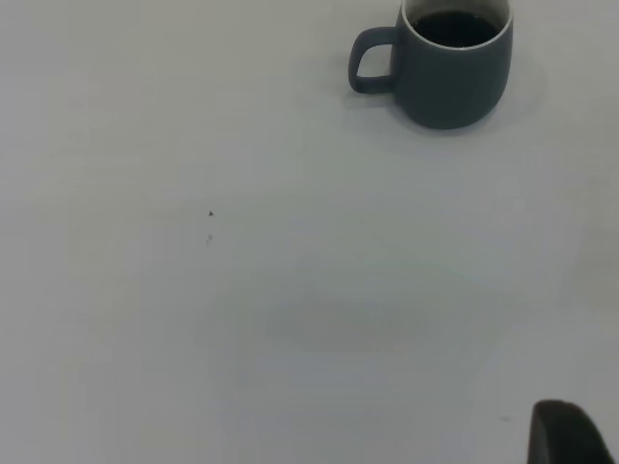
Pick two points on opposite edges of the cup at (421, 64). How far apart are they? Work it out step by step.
Real span: about 12.2 cm
Endpoints: (349, 64), (510, 64)
Apparent span = 510 - 349 = 161 px
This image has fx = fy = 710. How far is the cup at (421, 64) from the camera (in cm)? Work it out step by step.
Depth = focal length * real span / apparent span = 710 * 12.2 / 161 = 53.8 cm
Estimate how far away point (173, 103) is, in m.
0.592
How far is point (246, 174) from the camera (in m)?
0.562
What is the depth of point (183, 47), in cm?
61.7
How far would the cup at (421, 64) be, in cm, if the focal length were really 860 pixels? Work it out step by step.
Depth = focal length * real span / apparent span = 860 * 12.2 / 161 = 65.2 cm
